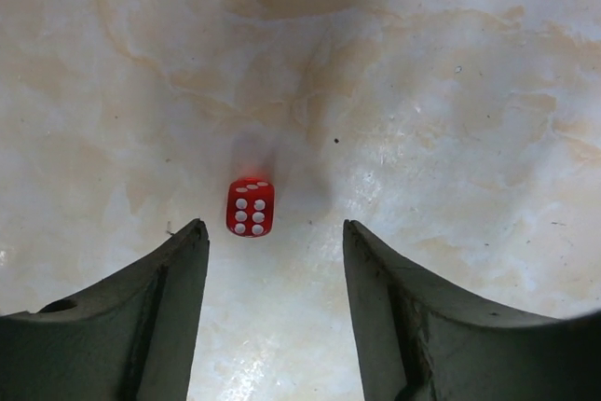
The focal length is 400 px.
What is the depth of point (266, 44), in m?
0.14
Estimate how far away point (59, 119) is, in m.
0.15
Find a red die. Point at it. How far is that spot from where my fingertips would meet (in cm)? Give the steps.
Where the fingertips would meet: at (273, 229), depth ~ 14.9 cm
Red die: at (252, 193), depth ~ 14.6 cm
Ahead = object depth - fingertip depth = 14.6 - 14.9 = -0.3 cm
Right of the fingertips ~ -0.8 cm
Down from the fingertips ~ -1.3 cm
Straight-line distance = sqrt(ahead**2 + right**2 + down**2) = sqrt((-0.3)**2 + (-0.8)**2 + (-1.3)**2) = 1.6 cm
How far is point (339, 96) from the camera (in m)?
0.15
